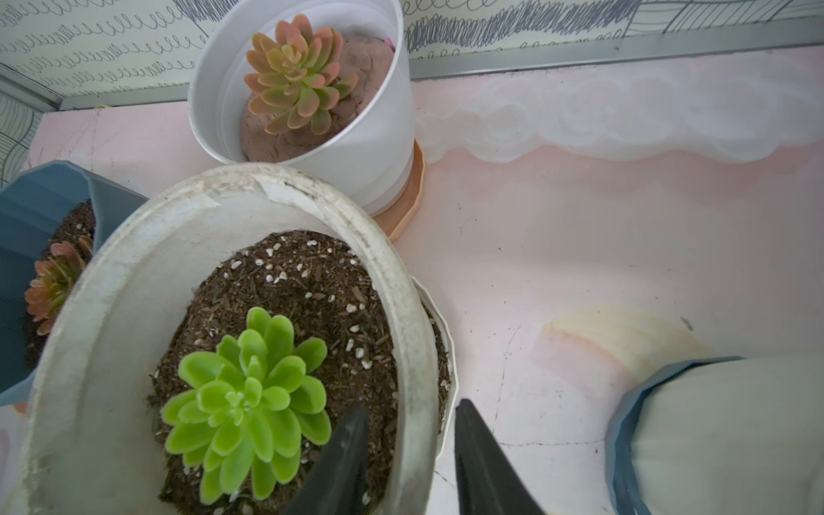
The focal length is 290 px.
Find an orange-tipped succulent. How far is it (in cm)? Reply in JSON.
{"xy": [298, 88], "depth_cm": 15.8}
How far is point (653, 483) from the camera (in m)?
0.14
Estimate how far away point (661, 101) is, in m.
0.22
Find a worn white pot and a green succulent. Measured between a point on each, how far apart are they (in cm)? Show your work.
Worn white pot: at (92, 453), depth ≈ 12.4 cm
Green succulent: at (253, 401), depth ≈ 10.6 cm
Offset in the image plane ≈ 8.5 cm
Depth offset = 12.4 - 10.6 = 1.8 cm
Distance = √(offset in the image plane² + depth offset²) = √(8.5² + 1.8²) = 8.7 cm
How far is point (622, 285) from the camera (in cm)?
19.8
